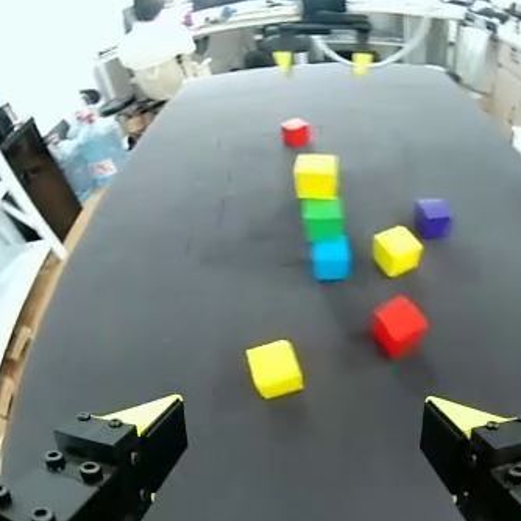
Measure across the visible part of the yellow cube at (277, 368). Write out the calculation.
Physical size ~ 3.4 cm
Edges: (252, 376), (298, 363)
Size in the image = sqrt((298 - 252)**2 + (376 - 363)**2) = 48 px
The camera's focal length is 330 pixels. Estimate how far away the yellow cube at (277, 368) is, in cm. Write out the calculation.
Distance from the camera = focal length * physical size / size in the image = 330 * 3.4 / 48 = 23.4 cm
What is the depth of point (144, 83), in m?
1.683
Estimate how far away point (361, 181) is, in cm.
39.5
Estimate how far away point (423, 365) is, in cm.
24.8
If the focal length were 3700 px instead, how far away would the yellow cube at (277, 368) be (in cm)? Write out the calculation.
Distance from the camera = focal length * physical size / size in the image = 3700 * 3.4 / 48 = 262.1 cm
